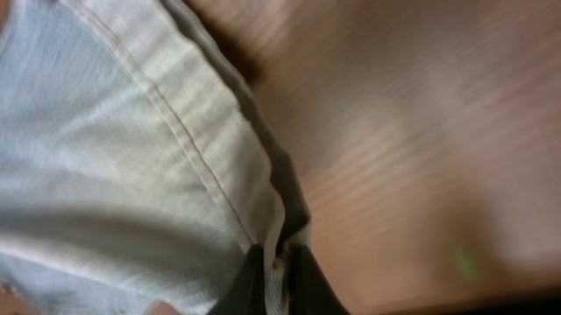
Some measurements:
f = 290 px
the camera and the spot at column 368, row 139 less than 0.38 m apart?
Yep.

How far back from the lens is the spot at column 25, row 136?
~0.183 m.

